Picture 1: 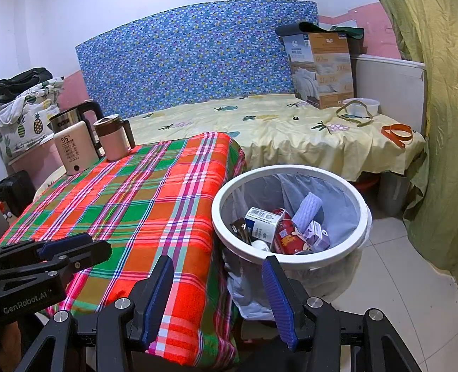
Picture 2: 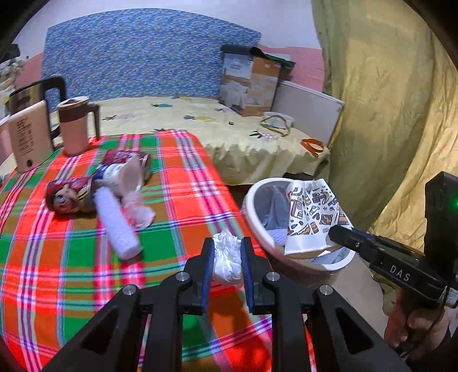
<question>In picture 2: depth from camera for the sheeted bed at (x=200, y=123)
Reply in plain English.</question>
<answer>It's about 0.847 meters away.</answer>
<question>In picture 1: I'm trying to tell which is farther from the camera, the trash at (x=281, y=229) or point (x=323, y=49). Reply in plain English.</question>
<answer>Point (x=323, y=49) lies farther out.</answer>
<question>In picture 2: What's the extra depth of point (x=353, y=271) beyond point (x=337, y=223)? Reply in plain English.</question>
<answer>0.665 meters, approximately.</answer>
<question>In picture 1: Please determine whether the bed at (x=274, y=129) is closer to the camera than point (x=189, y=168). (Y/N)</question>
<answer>N</answer>
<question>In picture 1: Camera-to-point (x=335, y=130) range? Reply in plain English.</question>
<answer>Roughly 0.785 meters from the viewpoint.</answer>
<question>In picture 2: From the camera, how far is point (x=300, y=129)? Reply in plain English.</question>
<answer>About 1.187 meters.</answer>
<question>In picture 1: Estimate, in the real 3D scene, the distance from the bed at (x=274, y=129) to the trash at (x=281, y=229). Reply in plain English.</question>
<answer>Close to 0.613 meters.</answer>
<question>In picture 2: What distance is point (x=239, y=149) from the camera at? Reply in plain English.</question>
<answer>Close to 0.711 meters.</answer>
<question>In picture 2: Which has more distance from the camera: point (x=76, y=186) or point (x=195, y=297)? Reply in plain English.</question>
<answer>Point (x=76, y=186) is farther.</answer>
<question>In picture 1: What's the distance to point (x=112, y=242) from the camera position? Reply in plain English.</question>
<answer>Depth: 0.289 meters.</answer>
